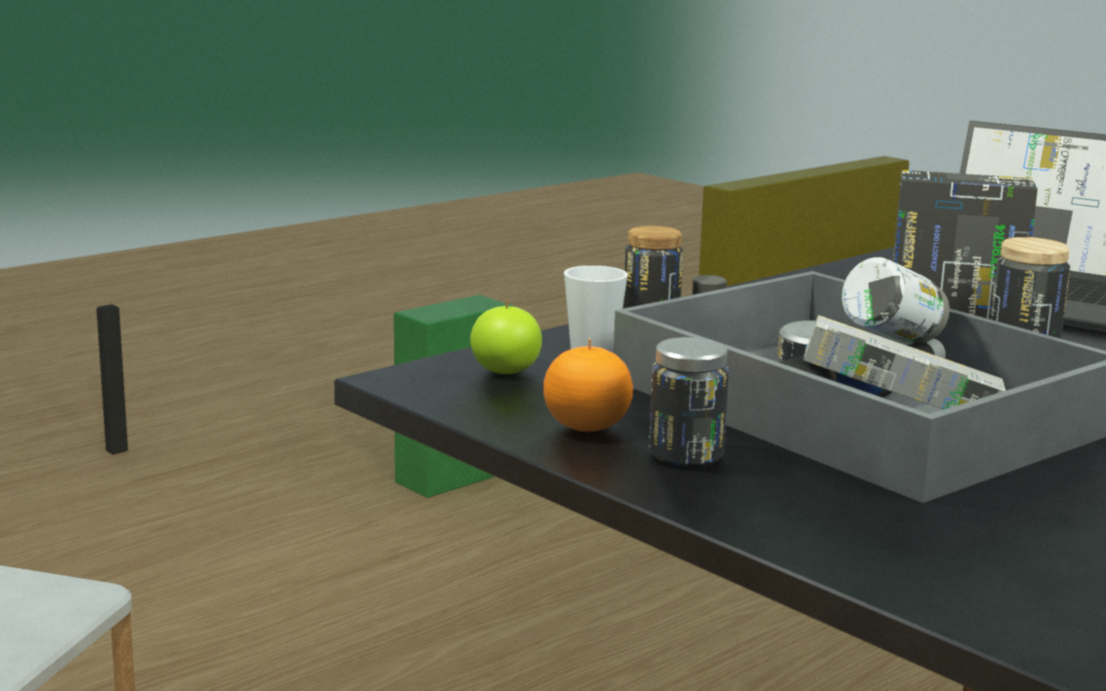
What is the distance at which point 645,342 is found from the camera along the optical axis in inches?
59.48

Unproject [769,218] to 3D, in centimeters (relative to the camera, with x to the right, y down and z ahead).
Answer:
(62.9, -37.0, 436.0)

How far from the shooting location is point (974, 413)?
1280 mm

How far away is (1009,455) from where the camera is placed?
133.2 cm

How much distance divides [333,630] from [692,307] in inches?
64.26

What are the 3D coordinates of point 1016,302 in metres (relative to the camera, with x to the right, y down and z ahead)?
(0.476, -0.044, 1.540)

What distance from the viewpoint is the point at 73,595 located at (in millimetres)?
2108

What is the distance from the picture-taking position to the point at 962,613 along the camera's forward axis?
1071mm

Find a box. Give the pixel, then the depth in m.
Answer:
[897, 366], 1.400 m

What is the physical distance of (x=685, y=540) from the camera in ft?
3.954

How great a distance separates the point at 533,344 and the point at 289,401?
2.859m

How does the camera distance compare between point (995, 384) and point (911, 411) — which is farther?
point (995, 384)

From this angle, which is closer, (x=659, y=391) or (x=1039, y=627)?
(x=1039, y=627)

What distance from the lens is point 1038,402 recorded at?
52.77 inches

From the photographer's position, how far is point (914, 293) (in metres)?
1.475

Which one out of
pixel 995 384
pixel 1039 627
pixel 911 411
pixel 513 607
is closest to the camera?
pixel 1039 627

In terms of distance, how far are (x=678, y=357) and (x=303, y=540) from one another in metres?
2.247

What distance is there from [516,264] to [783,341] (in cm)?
434.6
